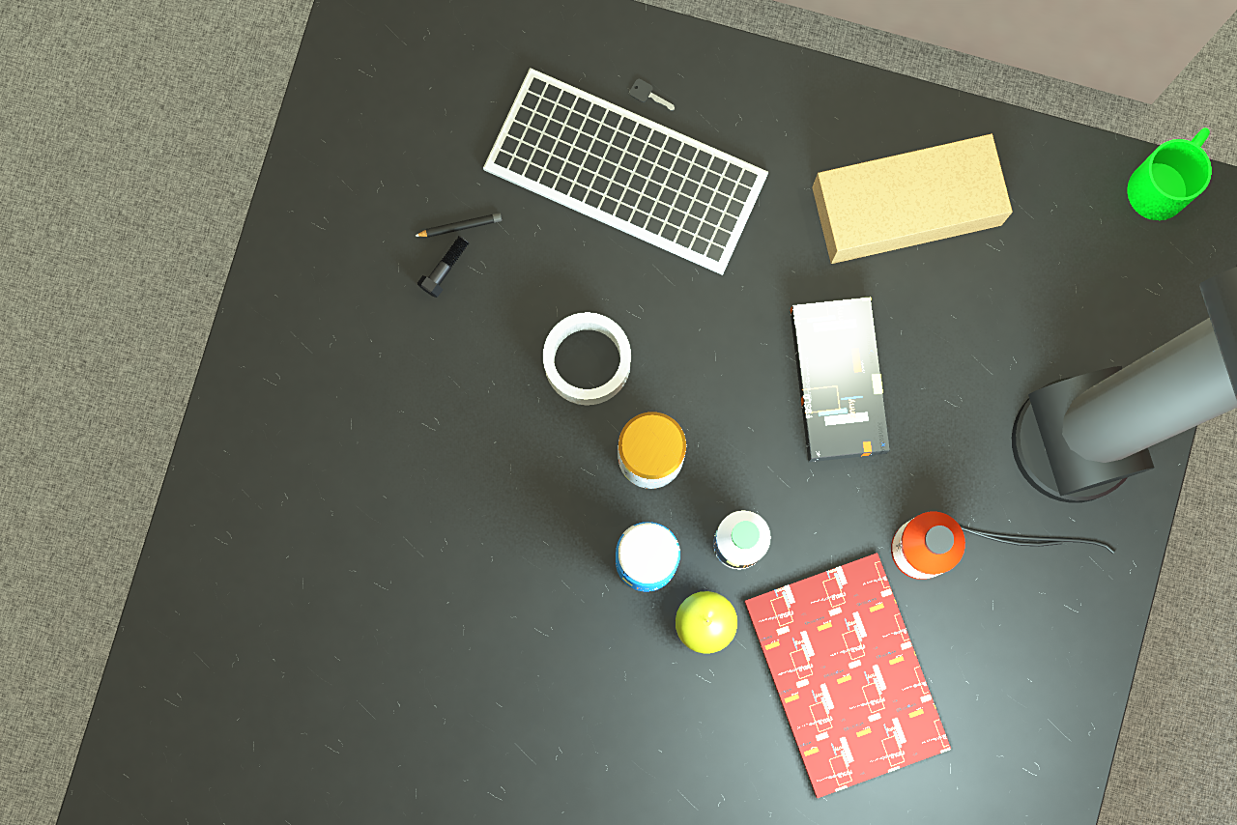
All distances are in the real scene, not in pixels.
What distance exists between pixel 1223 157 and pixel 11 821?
2.14 m

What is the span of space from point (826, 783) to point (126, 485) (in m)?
1.42

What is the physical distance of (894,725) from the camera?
243.7 centimetres

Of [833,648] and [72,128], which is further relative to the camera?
[72,128]

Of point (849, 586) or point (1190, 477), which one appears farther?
point (1190, 477)

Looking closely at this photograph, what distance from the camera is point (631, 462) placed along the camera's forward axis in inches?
93.73

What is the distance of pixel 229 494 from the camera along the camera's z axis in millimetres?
2485

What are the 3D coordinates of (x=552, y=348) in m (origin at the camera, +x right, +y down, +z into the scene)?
(-0.074, -0.072, 2.460)

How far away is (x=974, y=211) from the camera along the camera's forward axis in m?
2.46

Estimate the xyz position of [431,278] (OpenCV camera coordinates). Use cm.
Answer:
(-21.3, -15.2, 249.8)

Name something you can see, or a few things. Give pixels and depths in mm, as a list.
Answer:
- pen [461, 225]: 2517 mm
- jar [647, 556]: 2337 mm

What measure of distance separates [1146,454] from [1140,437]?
0.21 metres

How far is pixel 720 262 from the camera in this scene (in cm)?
250.8

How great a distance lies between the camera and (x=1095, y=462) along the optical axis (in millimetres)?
2346

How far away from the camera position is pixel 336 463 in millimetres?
2490

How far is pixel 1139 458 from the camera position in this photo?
7.719ft

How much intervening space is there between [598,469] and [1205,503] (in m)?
1.30

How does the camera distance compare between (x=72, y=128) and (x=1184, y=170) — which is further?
(x=72, y=128)
